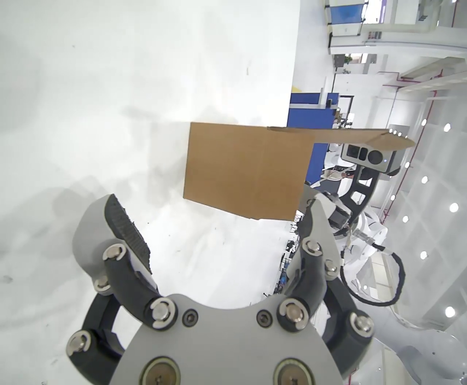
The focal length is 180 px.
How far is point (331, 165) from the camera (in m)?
2.17
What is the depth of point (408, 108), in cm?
491.6
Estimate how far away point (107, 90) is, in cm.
10.3
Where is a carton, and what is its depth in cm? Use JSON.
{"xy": [244, 176], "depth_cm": 16.1}
